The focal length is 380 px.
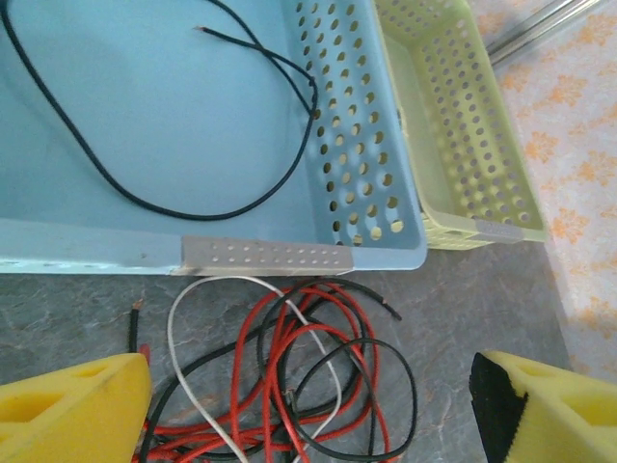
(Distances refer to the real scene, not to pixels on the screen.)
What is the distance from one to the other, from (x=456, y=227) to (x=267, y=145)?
0.14 meters

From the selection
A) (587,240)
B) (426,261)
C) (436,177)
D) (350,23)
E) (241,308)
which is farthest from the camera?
(587,240)

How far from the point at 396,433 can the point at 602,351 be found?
46.2cm

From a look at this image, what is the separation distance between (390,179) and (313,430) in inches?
6.32

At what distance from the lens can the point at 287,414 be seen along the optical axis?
20.2 centimetres

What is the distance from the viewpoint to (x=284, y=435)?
0.21 metres

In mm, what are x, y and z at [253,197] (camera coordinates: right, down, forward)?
(-33, -23, 249)

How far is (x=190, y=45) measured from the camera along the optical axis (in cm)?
25.3

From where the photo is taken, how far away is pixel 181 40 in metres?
0.25

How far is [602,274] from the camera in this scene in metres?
0.56

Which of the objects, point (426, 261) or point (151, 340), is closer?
point (151, 340)

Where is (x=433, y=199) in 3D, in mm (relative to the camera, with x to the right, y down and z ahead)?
(136, -35, 399)

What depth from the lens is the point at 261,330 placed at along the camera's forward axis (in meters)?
0.21

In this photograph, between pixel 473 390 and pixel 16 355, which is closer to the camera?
pixel 473 390

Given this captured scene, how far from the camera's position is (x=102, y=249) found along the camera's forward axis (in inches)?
4.17

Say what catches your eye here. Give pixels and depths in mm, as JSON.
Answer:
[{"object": "blue basket", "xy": [260, 256], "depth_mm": 139}]

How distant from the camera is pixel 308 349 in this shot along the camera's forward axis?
0.24 metres

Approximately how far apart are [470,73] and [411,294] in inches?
10.39
